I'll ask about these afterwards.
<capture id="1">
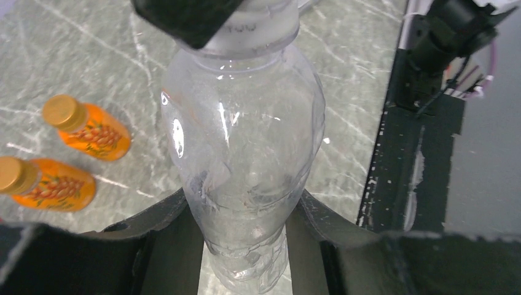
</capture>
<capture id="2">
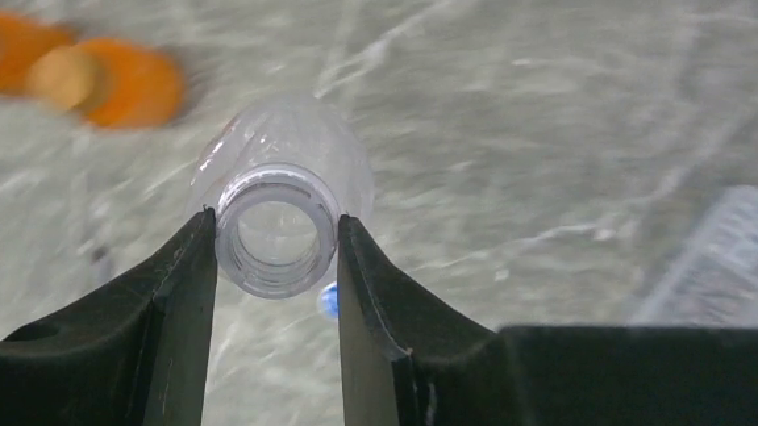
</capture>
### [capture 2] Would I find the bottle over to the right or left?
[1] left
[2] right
1

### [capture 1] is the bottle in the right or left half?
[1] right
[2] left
2

